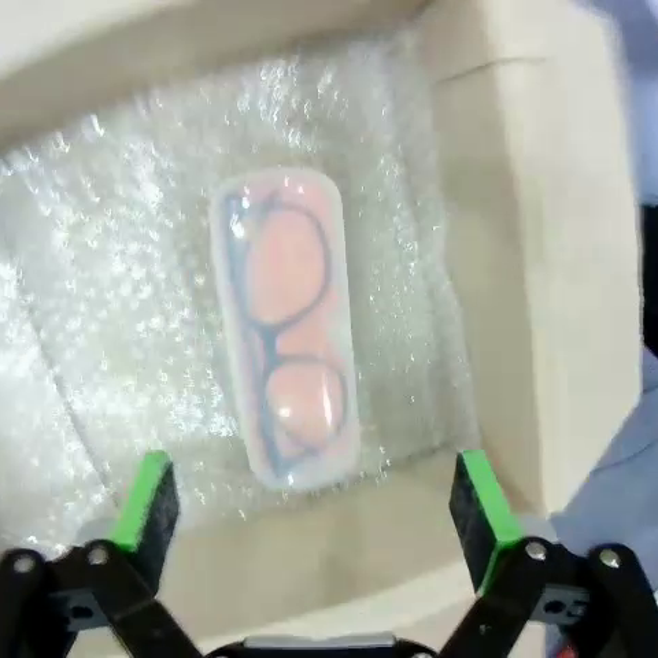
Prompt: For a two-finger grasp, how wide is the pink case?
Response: 5.8cm

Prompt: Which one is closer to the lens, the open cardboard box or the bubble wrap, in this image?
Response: the open cardboard box

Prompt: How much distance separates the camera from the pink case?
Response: 23.5cm

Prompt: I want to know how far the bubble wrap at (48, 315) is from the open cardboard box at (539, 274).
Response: 23.1cm

